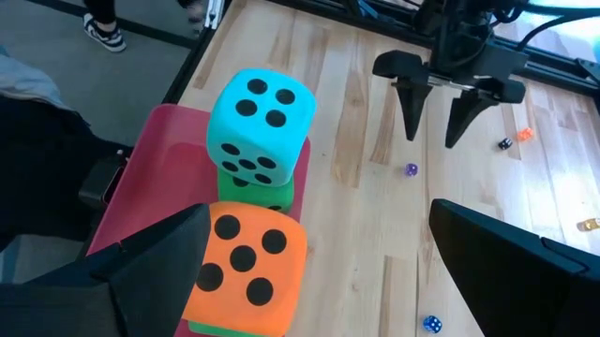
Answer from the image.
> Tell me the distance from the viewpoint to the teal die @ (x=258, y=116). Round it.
25 cm
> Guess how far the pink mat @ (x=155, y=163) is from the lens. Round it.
37 cm
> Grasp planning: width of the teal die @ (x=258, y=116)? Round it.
8 cm
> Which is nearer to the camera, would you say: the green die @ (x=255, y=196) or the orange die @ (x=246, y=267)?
the orange die
